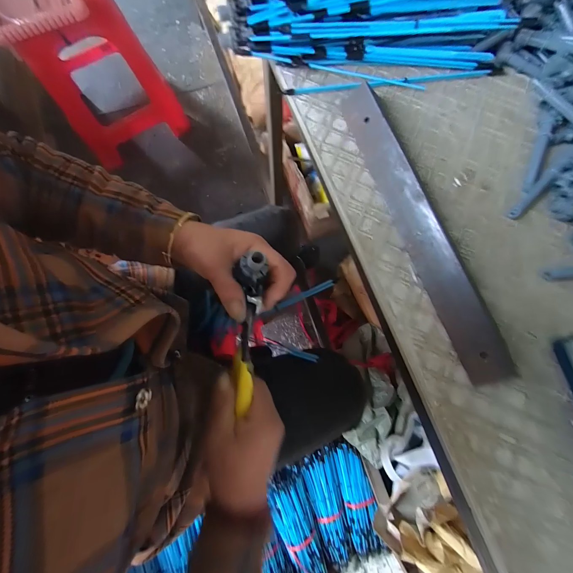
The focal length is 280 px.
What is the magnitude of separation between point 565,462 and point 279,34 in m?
0.486

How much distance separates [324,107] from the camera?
12.20 inches

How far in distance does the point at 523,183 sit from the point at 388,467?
26.36 inches

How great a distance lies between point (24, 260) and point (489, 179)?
40.9 centimetres

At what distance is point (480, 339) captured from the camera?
0.802ft

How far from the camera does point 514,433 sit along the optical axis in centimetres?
24.3

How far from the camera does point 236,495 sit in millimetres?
239

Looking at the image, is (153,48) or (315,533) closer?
(315,533)

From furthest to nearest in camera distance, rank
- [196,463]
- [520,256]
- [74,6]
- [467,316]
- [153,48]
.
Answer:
1. [153,48]
2. [74,6]
3. [196,463]
4. [520,256]
5. [467,316]

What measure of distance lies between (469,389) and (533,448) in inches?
2.78

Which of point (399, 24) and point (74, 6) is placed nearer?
point (399, 24)

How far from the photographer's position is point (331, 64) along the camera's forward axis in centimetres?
31.4

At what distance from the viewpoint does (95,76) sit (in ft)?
3.783

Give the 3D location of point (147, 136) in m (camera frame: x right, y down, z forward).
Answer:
(-0.564, -0.611, 1.129)

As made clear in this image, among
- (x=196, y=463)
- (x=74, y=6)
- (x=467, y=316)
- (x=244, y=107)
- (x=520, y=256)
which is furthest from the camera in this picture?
(x=244, y=107)

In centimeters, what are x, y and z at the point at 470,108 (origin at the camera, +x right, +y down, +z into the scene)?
(21.3, -20.6, 31.5)

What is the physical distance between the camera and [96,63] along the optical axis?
111.9 centimetres

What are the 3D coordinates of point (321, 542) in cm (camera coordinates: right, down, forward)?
(10.0, 73.1, 80.5)

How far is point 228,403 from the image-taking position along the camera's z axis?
255 mm

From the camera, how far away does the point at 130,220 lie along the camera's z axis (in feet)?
0.913

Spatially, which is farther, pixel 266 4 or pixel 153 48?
pixel 153 48

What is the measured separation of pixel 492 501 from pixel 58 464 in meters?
0.313

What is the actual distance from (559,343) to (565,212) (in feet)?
0.431
